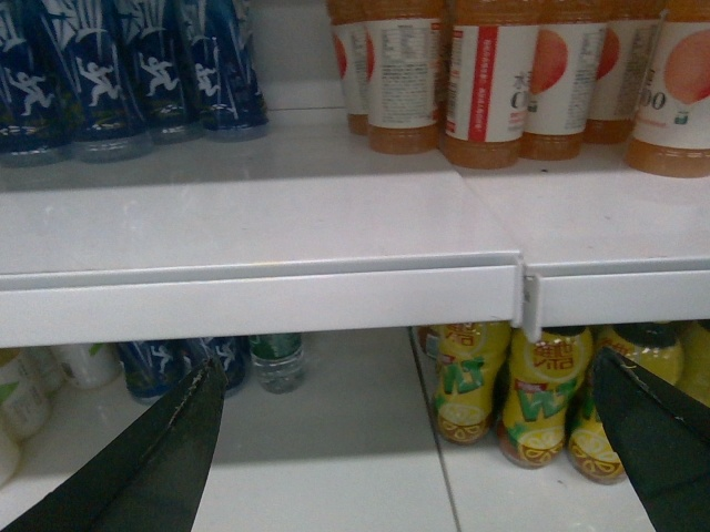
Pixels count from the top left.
how far left right up down to get on the white shelf board @ x=334, y=454 About 3.9 centimetres to the left and 33.9 centimetres down.
Looking at this photo, what's the depth of the white shelf board @ x=334, y=454? It's about 47.8 centimetres away.
